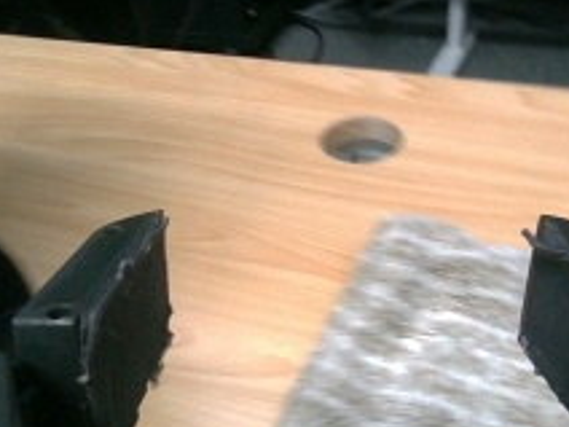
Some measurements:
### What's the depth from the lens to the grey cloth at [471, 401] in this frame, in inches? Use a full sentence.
The grey cloth at [471, 401] lies at roughly 7.8 in from the camera.

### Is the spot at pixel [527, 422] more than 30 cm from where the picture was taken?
no

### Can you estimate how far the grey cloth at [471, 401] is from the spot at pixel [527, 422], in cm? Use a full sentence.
The distance separating the spot at pixel [527, 422] and the grey cloth at [471, 401] is roughly 1.9 cm.

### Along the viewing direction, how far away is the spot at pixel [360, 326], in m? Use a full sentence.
The range from the camera to the spot at pixel [360, 326] is 0.221 m.

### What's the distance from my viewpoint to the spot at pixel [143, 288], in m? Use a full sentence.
From the viewpoint of this photo, the spot at pixel [143, 288] is 0.090 m away.

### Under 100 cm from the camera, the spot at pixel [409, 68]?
no

